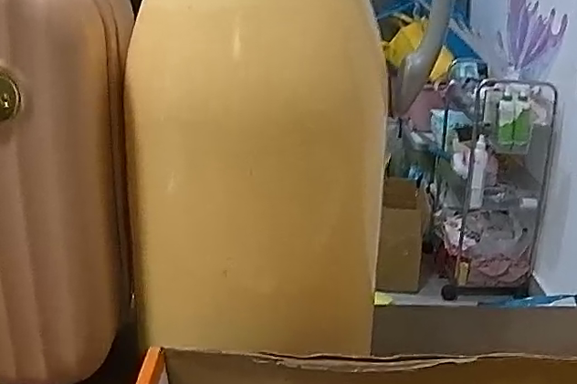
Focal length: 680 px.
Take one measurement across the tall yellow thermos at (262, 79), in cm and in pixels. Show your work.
True span ≈ 15.2 cm
Edge pixels: (126, 70), (419, 91)
Apparent span = √((419 − 126)² + (91 − 70)²) = 294 px
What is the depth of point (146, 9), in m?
0.316
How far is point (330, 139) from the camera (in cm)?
32.1
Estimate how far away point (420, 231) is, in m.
2.039
